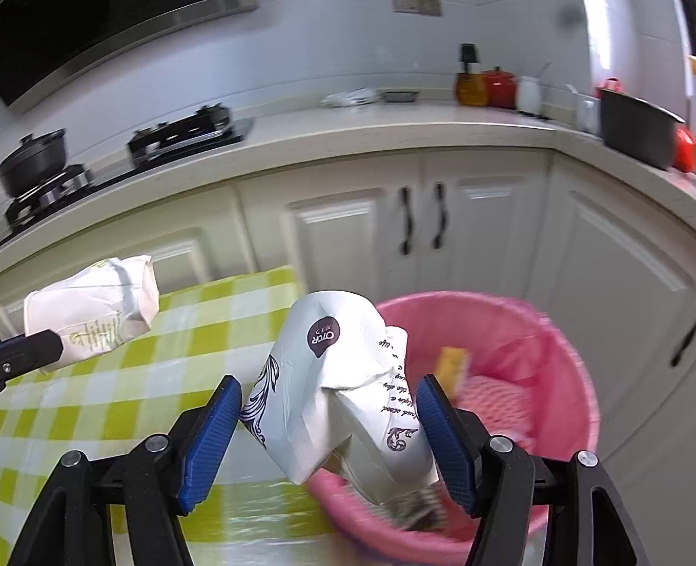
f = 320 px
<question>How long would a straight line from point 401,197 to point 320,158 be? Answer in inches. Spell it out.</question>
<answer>six inches</answer>
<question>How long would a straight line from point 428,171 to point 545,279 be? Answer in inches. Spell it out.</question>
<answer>fifteen inches</answer>
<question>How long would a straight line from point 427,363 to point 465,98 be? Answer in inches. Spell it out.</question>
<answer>twenty-nine inches</answer>
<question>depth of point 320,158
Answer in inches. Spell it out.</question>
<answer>seventeen inches</answer>
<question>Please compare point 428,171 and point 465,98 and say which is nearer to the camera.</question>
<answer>point 428,171</answer>
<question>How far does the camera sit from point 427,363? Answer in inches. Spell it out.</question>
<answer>fourteen inches</answer>
